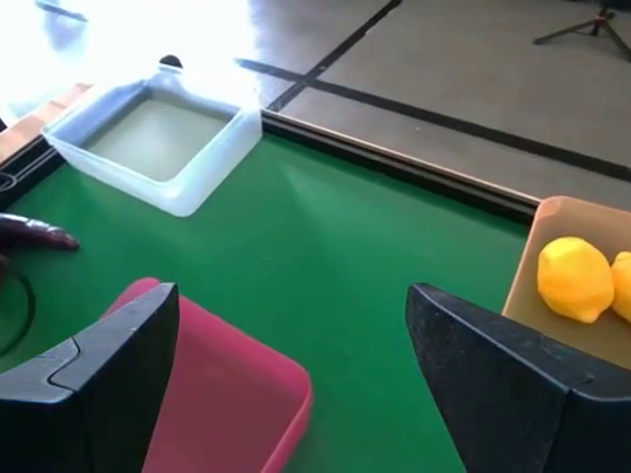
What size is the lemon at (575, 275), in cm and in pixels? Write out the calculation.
Real size ≈ 6.5 cm
Endpoints: (575, 238), (575, 319)
Size in pixels = 319 - 238 = 81 px
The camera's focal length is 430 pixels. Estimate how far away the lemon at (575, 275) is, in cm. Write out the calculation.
Depth = focal length · real size / size in pixels = 430 · 6.5 / 81 = 34.5 cm
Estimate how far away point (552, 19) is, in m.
2.226
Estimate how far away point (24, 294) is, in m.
0.488
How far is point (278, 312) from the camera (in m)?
0.416
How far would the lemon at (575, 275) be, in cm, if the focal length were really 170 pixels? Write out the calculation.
Depth = focal length · real size / size in pixels = 170 · 6.5 / 81 = 13.6 cm
